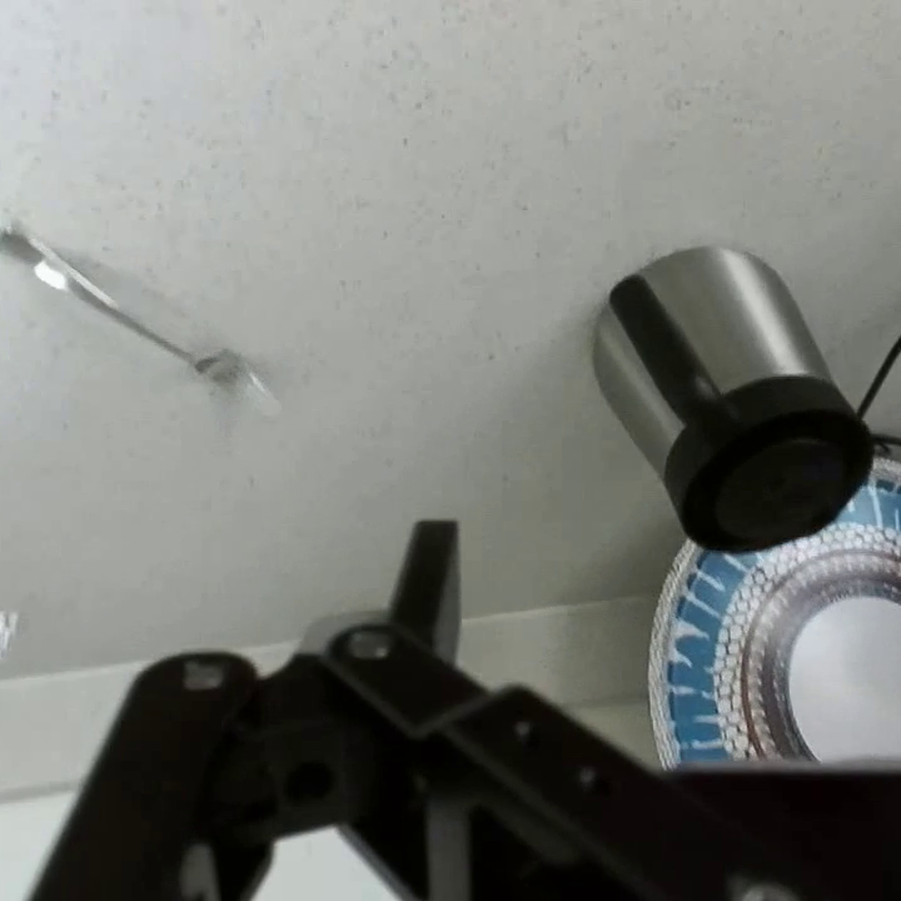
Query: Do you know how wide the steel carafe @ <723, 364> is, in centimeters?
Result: 13.2
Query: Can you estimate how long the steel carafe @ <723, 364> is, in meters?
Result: 0.217
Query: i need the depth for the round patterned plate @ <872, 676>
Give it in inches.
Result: 32.3
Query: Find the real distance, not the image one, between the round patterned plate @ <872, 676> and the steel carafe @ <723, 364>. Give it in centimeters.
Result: 39.8
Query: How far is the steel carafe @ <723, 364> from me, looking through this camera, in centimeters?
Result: 57.7
